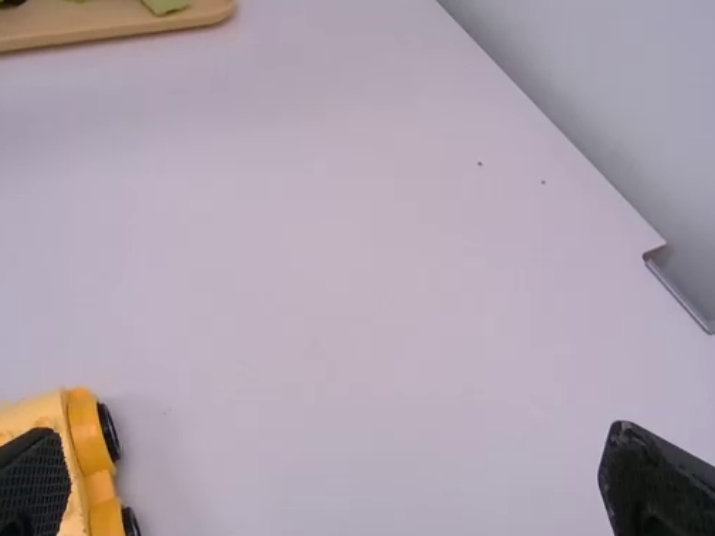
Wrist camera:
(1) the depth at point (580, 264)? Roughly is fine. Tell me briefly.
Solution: Maybe 371 millimeters.
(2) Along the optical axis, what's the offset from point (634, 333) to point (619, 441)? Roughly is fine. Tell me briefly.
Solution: Approximately -254 millimeters.
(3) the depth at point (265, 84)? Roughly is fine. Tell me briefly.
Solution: Around 419 millimeters.
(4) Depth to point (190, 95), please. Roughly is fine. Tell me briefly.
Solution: Looks like 398 millimeters.
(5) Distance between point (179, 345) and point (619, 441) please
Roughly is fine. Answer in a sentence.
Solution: My estimate is 239 millimeters.
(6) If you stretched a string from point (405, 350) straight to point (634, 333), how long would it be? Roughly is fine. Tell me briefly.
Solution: Roughly 147 millimeters.
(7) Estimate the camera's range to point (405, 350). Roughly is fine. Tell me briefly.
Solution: 310 millimeters or so.
